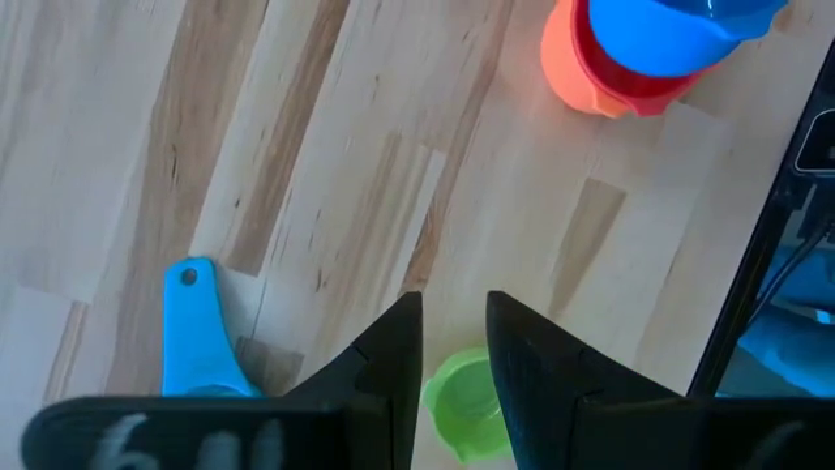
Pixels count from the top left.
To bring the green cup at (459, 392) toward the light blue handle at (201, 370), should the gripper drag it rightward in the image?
No

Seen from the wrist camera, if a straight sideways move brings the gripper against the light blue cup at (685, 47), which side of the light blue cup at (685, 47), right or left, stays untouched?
Right

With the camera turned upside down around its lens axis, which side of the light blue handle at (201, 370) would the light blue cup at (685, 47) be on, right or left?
Left

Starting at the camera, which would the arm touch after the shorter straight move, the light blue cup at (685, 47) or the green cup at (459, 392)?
The light blue cup

